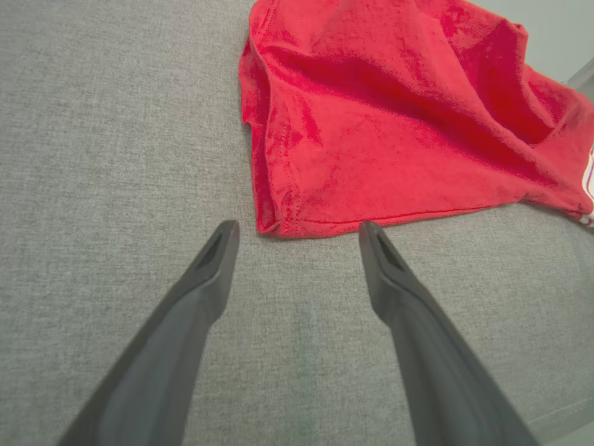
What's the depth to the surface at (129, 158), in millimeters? 140 mm
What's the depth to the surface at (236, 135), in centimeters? 16.8 cm
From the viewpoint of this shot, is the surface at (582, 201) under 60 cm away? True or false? true
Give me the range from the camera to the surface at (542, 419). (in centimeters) 16.0 cm
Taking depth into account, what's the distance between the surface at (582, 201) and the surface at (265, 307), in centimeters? 27.0 cm
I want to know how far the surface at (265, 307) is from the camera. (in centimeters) 13.5 cm
